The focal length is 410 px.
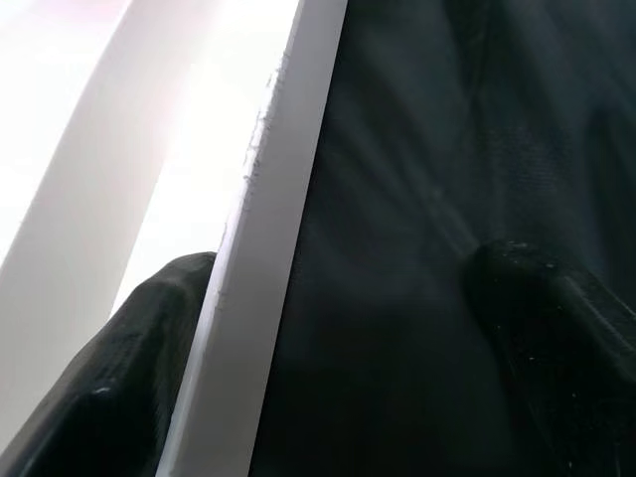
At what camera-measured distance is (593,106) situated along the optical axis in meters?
0.111

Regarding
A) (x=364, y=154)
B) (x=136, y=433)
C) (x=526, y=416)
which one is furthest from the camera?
(x=364, y=154)

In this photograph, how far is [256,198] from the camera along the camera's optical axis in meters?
0.075

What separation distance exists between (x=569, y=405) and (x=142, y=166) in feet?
0.462

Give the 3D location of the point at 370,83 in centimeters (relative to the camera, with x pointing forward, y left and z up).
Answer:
(12.6, -1.5, 4.8)

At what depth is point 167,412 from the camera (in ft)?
0.213

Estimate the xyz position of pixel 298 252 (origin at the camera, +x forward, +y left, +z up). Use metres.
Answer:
(0.107, 0.006, -0.004)

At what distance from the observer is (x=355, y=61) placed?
0.128 metres

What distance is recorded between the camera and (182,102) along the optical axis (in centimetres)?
15.4

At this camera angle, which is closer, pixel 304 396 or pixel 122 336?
pixel 122 336

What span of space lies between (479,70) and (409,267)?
6.5 cm

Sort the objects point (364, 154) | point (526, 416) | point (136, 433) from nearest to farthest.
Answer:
point (136, 433) < point (526, 416) < point (364, 154)

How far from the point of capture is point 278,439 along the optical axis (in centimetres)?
9.0

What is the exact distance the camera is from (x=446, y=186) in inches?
4.35

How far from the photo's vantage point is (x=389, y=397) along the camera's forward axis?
0.093m

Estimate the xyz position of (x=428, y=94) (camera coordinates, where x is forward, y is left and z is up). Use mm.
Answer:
(122, -32, 43)

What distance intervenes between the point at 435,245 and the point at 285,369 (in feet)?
0.163

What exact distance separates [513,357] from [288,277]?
0.054 meters

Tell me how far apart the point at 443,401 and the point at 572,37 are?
0.111 metres

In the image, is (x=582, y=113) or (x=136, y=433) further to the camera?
(x=582, y=113)

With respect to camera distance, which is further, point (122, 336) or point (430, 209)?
point (430, 209)

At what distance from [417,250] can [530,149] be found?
1.66 inches

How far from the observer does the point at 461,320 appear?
0.321ft
